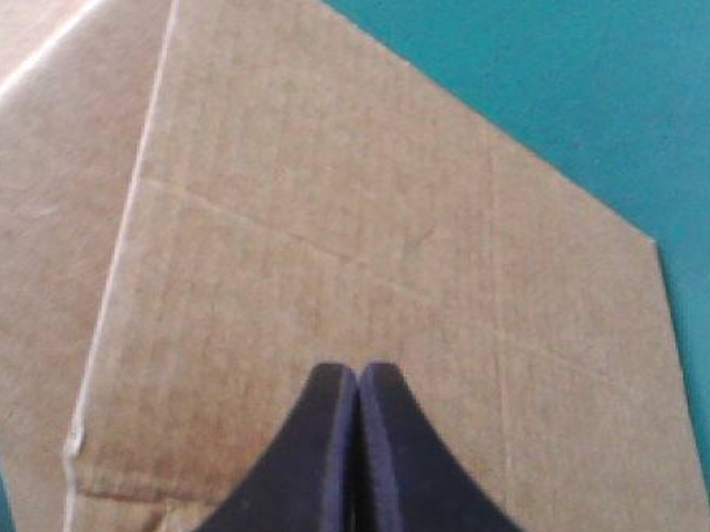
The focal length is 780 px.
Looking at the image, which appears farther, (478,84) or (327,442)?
(478,84)

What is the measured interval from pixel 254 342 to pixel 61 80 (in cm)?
5.5

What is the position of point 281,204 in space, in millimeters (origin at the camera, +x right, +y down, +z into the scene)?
(-13, -11, 143)

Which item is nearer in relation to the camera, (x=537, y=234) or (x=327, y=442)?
(x=327, y=442)

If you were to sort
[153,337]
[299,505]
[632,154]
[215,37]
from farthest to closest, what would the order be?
[632,154], [215,37], [153,337], [299,505]

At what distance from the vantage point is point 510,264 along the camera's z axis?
0.189m

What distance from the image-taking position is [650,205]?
0.258 m

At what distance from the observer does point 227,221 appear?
5.28 inches

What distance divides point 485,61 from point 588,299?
0.509 feet

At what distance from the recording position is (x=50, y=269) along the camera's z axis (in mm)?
121

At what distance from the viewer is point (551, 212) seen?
211mm

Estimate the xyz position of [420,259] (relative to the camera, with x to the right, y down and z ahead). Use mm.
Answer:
(14, -1, 166)

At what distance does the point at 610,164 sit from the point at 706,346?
0.239 feet

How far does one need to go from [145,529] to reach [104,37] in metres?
0.081

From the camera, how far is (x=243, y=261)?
0.439 feet

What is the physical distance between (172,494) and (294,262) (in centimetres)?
4.5

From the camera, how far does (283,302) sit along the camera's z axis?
0.137 metres

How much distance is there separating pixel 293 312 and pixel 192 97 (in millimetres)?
42

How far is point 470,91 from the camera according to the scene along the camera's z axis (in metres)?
0.333

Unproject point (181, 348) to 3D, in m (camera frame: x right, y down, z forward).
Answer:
(-0.027, 0.013, 0.122)

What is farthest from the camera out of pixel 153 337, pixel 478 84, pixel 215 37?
pixel 478 84

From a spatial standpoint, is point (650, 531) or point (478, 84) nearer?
point (650, 531)

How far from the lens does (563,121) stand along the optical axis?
294mm
